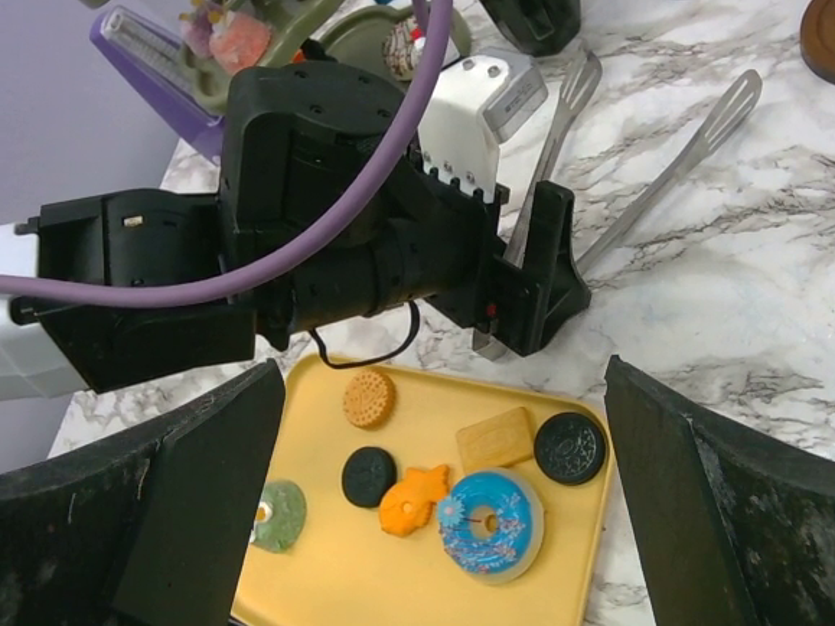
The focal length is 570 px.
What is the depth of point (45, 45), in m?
0.730
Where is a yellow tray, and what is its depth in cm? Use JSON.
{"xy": [354, 584], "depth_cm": 41.4}
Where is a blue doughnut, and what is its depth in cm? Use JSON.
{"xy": [498, 551], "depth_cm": 34.0}
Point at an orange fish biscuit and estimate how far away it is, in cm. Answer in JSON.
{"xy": [405, 509], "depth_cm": 40.1}
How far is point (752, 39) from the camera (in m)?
0.427
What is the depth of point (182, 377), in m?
0.616
